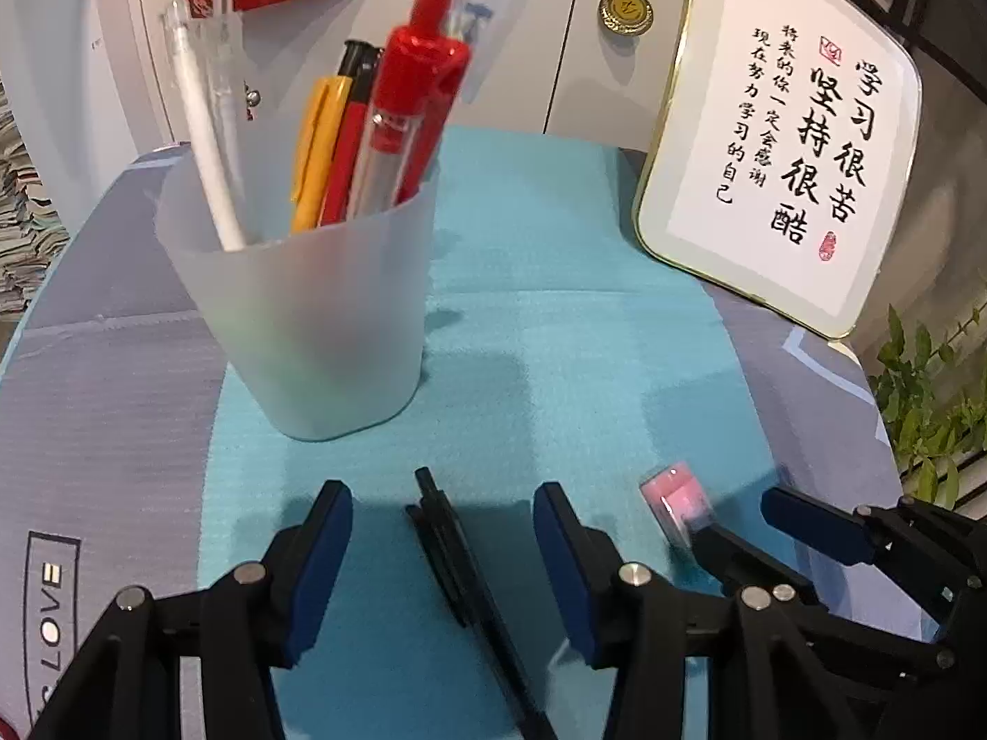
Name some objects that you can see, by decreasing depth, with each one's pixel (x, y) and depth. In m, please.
1. pink eraser: [678, 502], 0.139 m
2. frosted plastic cup: [323, 328], 0.102 m
3. red pen: [348, 141], 0.101 m
4. yellow pen: [323, 114], 0.099 m

